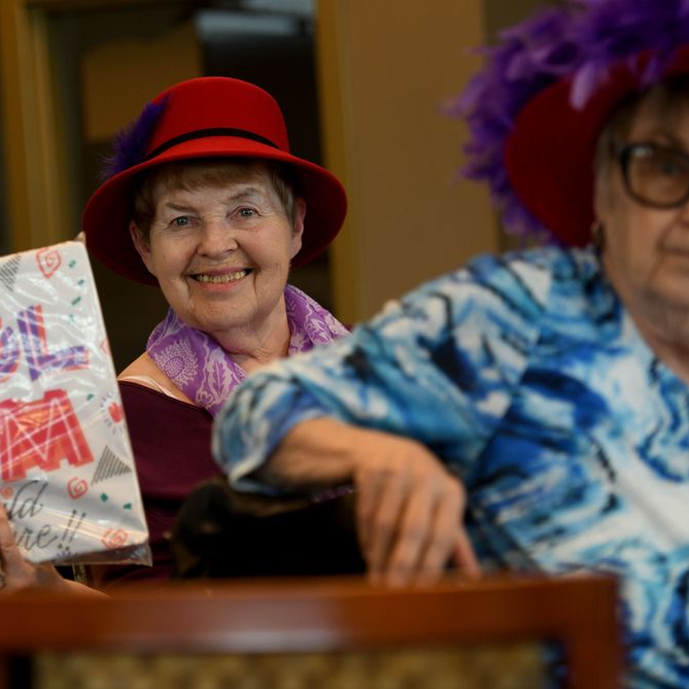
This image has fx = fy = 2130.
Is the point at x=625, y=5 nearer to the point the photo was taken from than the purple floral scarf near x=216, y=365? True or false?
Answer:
True
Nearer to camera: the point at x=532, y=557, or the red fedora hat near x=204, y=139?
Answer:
point at x=532, y=557
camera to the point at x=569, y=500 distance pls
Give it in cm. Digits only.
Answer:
158.2
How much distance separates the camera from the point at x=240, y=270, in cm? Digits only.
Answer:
230.8
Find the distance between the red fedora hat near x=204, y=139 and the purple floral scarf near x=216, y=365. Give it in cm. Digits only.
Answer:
24.1
